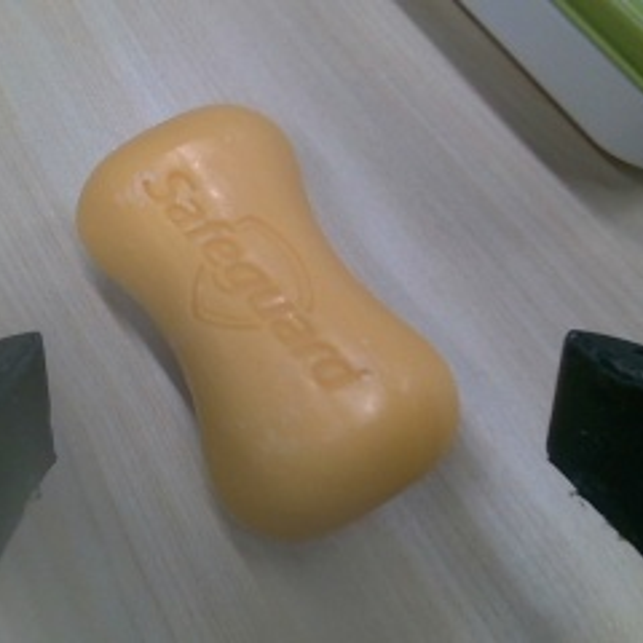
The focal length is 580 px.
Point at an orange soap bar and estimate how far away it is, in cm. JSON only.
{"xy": [320, 381], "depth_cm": 10.3}
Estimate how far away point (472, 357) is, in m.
0.133
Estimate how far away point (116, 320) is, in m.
0.141
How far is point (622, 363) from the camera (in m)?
0.078
